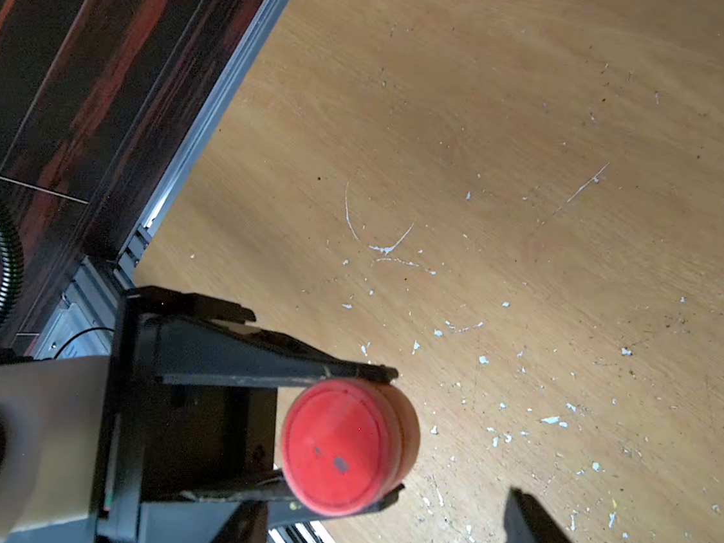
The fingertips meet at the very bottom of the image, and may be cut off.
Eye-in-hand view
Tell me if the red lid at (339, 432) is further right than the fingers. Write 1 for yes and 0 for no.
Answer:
0
